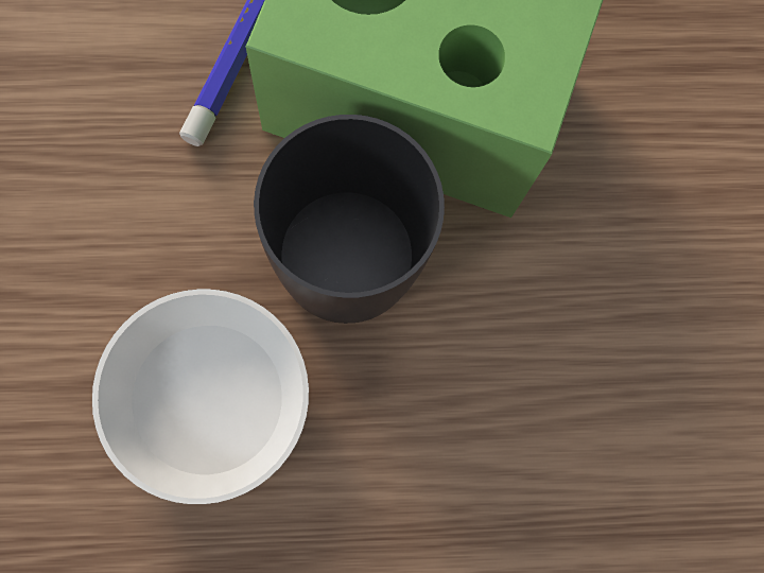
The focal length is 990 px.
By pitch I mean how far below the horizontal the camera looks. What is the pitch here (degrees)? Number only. 78
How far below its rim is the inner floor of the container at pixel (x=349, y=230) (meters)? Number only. 0.067
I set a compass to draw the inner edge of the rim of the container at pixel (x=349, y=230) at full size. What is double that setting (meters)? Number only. 0.056
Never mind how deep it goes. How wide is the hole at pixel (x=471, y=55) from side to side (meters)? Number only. 0.021
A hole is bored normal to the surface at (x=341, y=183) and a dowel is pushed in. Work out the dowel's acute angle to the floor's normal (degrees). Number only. 85
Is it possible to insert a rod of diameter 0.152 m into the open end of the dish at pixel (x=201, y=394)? Nope
